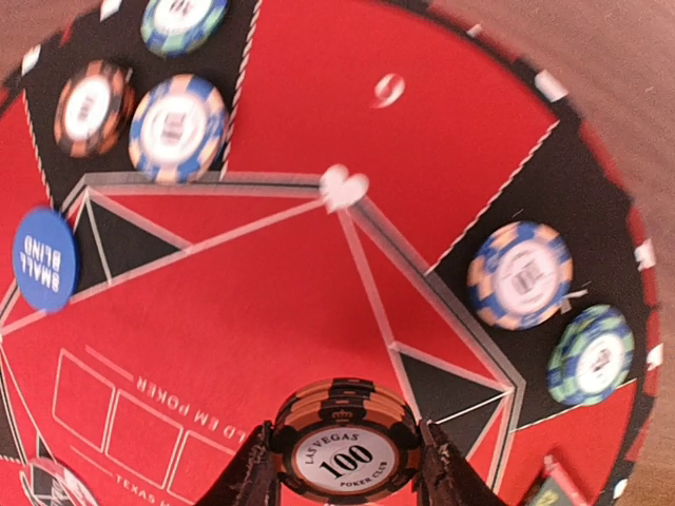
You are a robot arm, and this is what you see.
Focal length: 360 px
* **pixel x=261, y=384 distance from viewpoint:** 134 mm
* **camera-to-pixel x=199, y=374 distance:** 134 mm
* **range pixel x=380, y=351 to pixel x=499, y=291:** 51 mm
